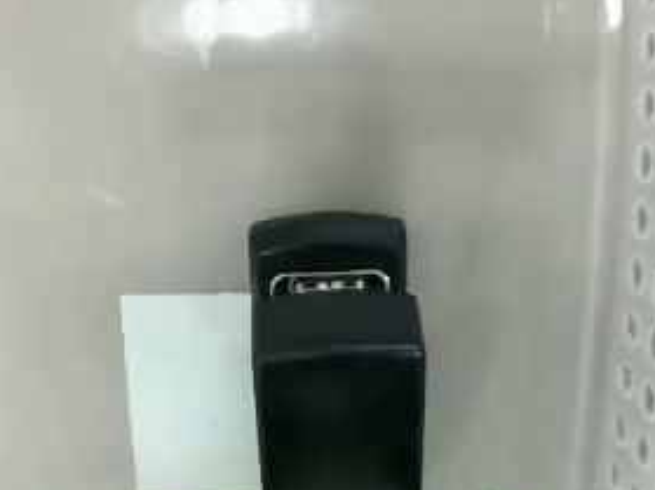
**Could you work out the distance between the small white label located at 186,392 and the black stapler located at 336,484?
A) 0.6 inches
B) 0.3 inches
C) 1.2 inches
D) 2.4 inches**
D

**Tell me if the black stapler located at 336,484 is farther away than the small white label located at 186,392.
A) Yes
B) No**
B

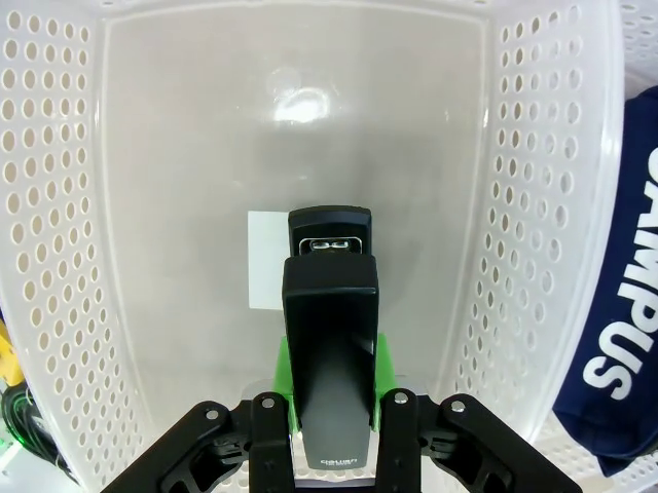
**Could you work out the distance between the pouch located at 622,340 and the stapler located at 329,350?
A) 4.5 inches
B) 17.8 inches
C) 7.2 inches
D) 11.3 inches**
C

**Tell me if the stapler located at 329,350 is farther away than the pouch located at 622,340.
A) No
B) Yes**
A

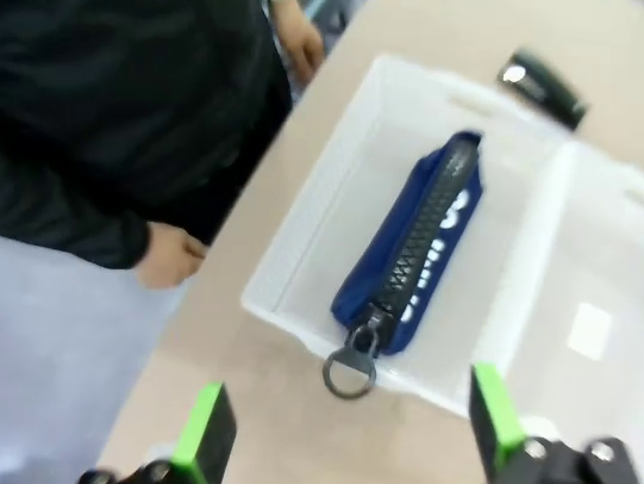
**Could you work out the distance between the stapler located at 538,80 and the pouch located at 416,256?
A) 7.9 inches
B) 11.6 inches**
B

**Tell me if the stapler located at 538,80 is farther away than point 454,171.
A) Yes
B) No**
A

